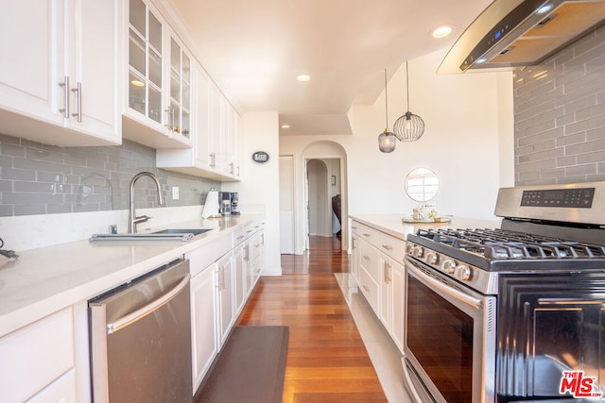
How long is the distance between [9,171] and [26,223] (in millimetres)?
219

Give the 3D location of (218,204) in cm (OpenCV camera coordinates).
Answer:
(-102, 3, 332)

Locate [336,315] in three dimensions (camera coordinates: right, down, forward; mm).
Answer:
(319, 1088, 2600)

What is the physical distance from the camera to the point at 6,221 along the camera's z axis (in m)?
1.07

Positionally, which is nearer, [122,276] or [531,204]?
[122,276]

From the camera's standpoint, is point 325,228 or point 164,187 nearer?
point 164,187

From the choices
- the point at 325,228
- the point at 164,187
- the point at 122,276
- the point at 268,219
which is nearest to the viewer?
the point at 122,276

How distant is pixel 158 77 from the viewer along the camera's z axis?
1731 millimetres

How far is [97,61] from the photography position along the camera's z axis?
1.18 metres

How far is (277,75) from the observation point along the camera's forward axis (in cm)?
283

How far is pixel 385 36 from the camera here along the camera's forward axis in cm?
214

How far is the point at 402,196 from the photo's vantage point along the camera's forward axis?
18.8 ft

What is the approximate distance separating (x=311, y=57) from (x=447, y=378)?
8.14 ft

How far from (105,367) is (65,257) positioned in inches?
19.9

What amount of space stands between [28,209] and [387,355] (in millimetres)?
2207

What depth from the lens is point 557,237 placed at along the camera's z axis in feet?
4.10

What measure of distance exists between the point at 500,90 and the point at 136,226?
692cm

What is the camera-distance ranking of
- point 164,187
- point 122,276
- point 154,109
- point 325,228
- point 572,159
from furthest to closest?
1. point 325,228
2. point 164,187
3. point 154,109
4. point 572,159
5. point 122,276

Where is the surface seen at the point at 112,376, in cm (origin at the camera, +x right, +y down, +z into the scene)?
(-54, 50, 78)

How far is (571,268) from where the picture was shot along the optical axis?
875 millimetres

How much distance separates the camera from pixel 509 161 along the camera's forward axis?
5391 mm

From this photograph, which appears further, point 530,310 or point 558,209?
point 558,209

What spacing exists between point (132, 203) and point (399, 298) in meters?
1.75
